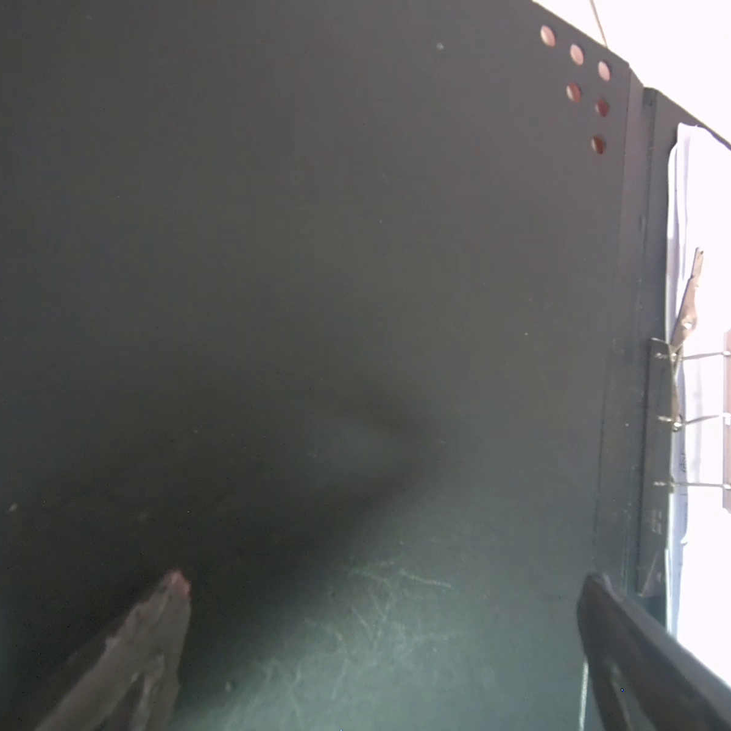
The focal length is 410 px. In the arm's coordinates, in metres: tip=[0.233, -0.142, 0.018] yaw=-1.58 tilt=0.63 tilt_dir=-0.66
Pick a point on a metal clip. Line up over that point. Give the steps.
Metal clip: pixel (695, 418)
Where the gripper would land: (353, 574)
Offset right in the image ~ 0.146 m
Offset up in the image ~ 0.032 m
Image right, in the arm's axes = (cos(yaw), sin(yaw)) = (cos(-1.58), sin(-1.58)) = (-0.009, -1.000)
Image up, in the arm's axes = (-sin(yaw), cos(yaw)) = (1.000, -0.009)
Move = offset right * image right + offset up * image up = 0.146 * (-0.009, -1.000) + 0.032 * (1.000, -0.009) = (0.031, -0.146) m
Goal = tip + move = (0.233, -0.142) + (0.031, -0.146) = (0.264, -0.288) m
Length of the move = sqrt(0.031**2 + (-0.146)**2) = 0.149 m
Lined up before the move (within 0.02 m)? 0.149 >= 0.02, so no
